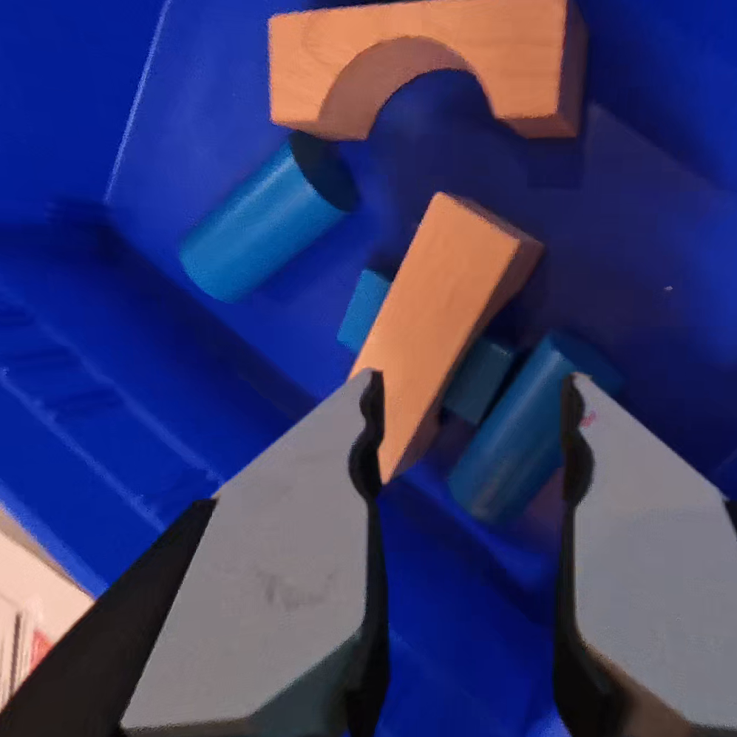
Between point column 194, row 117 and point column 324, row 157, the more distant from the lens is point column 194, row 117.
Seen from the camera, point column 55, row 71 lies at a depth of 25.1cm.
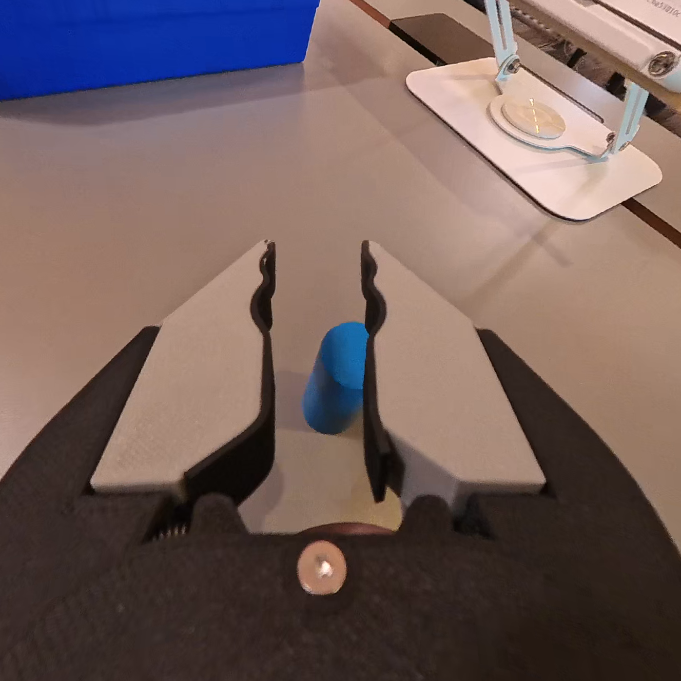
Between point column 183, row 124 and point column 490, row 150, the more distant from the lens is point column 490, row 150.
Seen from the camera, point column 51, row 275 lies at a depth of 22.0cm.
